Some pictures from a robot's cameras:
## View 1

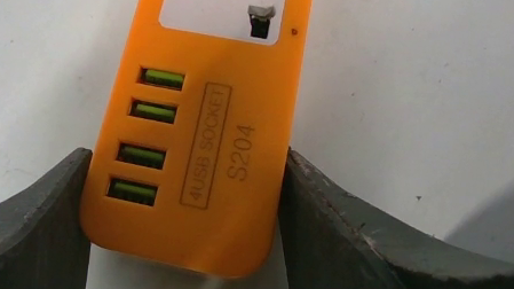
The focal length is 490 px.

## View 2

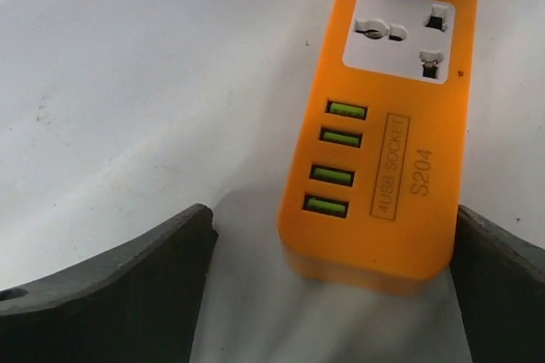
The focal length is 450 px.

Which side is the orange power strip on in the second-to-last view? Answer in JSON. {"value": "left"}
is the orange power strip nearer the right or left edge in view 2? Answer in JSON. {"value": "right"}
